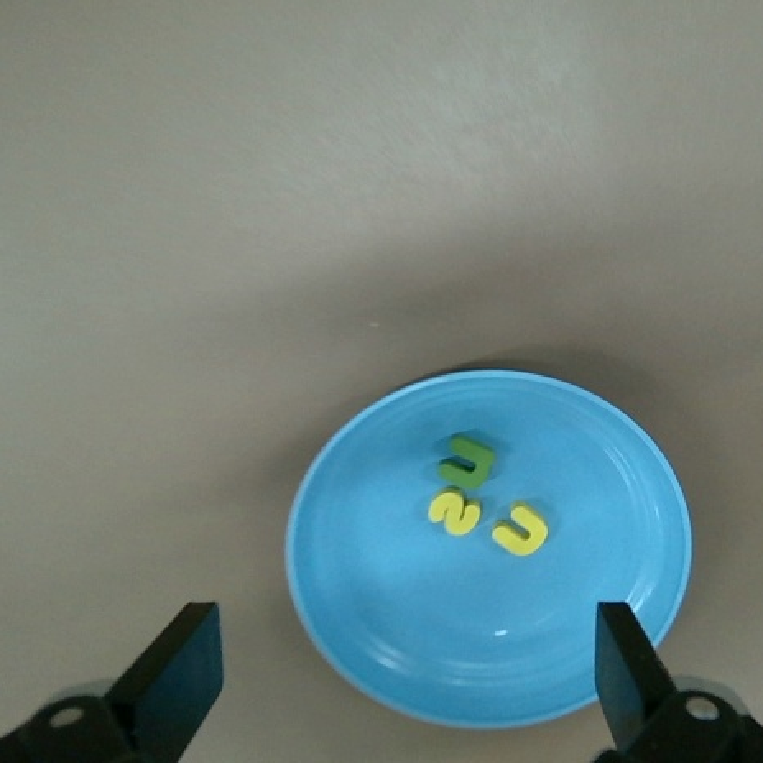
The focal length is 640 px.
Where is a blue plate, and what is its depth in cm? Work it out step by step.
Location: (462, 632)
Edge pixels: (343, 673), (631, 420)
Size in the image = sqrt((631 - 343)^2 + (673 - 420)^2) = 383 px
True size: about 19.3 cm
Distance from the camera = focal length * true size / size in the image = 640 * 19.3 / 383 = 32.3 cm
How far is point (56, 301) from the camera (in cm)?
29.7
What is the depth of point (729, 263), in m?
0.294
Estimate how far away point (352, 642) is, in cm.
32.7
